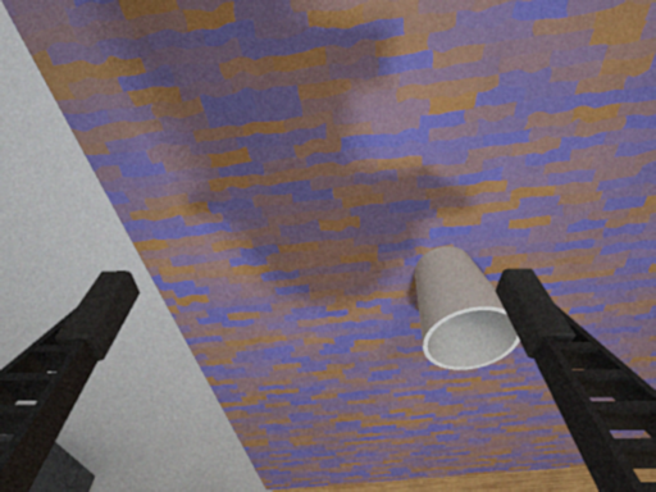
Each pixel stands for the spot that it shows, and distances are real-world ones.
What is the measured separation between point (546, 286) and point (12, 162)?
1.29m

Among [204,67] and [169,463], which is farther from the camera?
[169,463]

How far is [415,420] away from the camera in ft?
1.53

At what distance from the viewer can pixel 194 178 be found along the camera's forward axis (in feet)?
0.86

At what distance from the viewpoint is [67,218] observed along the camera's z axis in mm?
1141

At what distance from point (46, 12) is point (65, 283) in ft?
4.46

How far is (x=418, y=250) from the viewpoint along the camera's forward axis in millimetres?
304

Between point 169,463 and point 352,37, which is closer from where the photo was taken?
point 352,37

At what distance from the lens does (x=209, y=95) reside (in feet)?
0.75

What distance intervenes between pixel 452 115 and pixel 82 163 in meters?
1.11

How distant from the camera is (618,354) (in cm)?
39.4

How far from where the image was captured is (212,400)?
176.0 centimetres

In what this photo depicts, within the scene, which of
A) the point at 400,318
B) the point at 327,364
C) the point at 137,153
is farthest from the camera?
the point at 327,364

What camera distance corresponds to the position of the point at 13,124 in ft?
3.17

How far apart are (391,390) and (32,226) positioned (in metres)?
1.24

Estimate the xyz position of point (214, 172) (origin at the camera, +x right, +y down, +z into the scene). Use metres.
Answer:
(-0.078, -0.051, 0.258)

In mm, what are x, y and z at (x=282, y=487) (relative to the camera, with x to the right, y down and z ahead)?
(-70, 372, 579)
